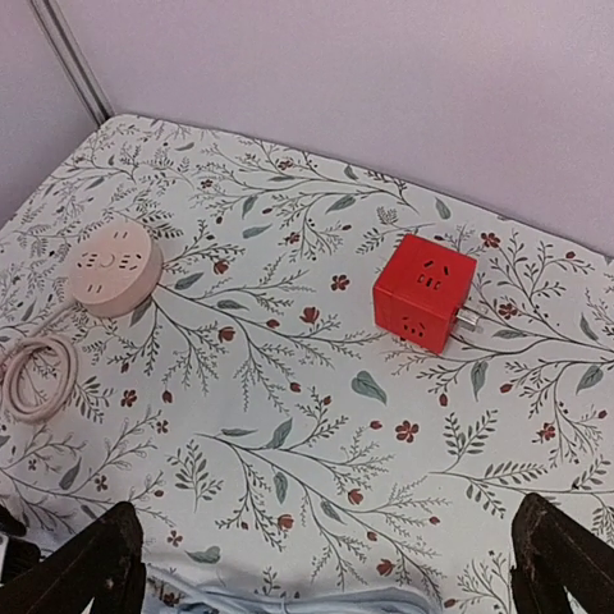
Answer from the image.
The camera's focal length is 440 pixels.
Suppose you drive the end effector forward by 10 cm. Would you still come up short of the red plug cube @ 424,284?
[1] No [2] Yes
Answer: 2
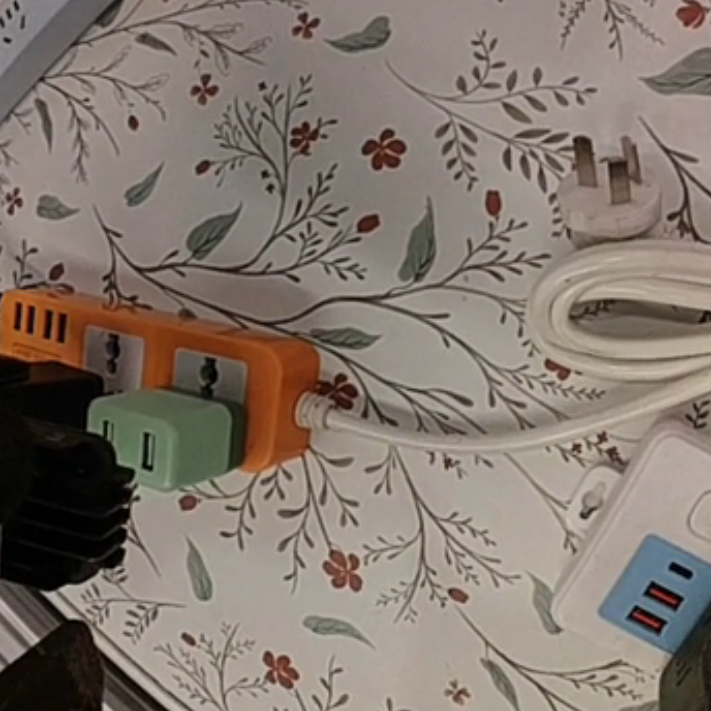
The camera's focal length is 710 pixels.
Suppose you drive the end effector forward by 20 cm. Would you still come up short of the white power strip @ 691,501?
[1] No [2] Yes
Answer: 1
